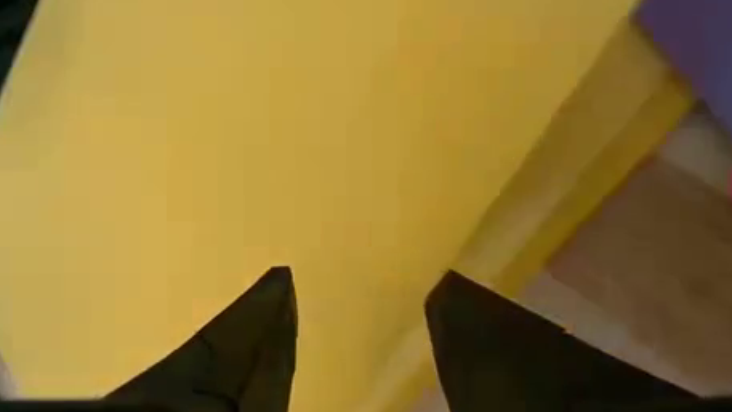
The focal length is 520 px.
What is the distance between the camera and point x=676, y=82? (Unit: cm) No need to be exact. 11 centimeters
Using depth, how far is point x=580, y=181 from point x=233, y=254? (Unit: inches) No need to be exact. 4 inches
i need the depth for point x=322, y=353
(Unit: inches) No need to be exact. 6 inches
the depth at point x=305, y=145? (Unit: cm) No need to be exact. 15 centimeters
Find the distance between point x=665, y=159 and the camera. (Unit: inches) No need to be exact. 4 inches
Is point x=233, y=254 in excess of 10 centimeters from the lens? Yep
